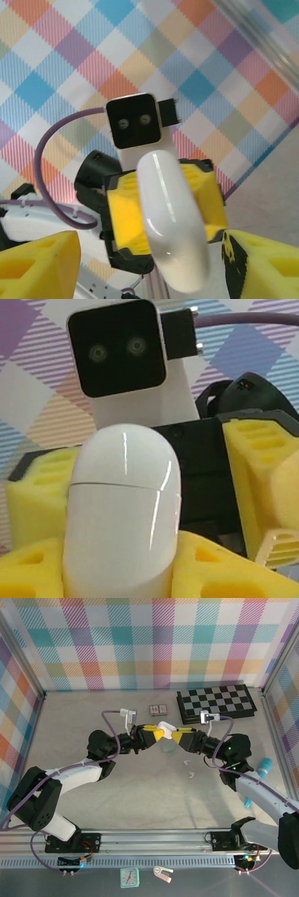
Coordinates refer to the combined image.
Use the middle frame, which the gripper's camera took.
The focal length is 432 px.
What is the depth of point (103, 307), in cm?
19.5
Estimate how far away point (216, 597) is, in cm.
6.8
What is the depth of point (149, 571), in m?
0.071
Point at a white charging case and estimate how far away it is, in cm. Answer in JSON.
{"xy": [122, 542], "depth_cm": 7.1}
